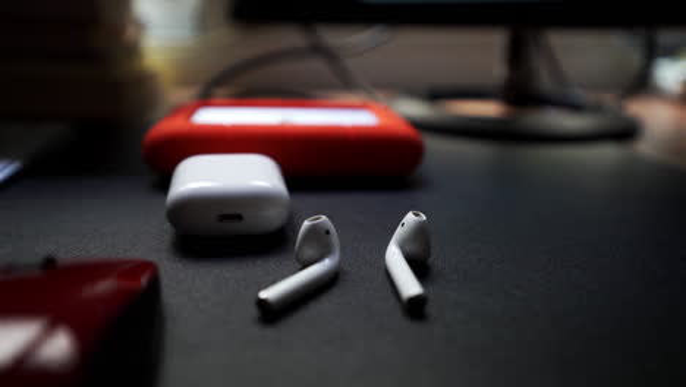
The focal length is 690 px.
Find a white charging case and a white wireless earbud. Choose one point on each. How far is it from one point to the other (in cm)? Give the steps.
White charging case: pixel (227, 195), depth ≈ 23.6 cm
White wireless earbud: pixel (405, 252), depth ≈ 23.3 cm
Gap in the image plane ≈ 6.4 cm
Depth gap = 23.6 - 23.3 = 0.3 cm
Total distance = sqrt(gap in the image plane^2 + depth gap^2) = sqrt(6.4^2 + 0.3^2) = 6.4 cm
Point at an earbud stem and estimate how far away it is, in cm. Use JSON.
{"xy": [298, 285], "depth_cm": 21.0}
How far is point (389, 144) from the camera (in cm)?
31.1
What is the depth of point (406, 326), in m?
0.203
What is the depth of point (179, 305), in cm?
20.9
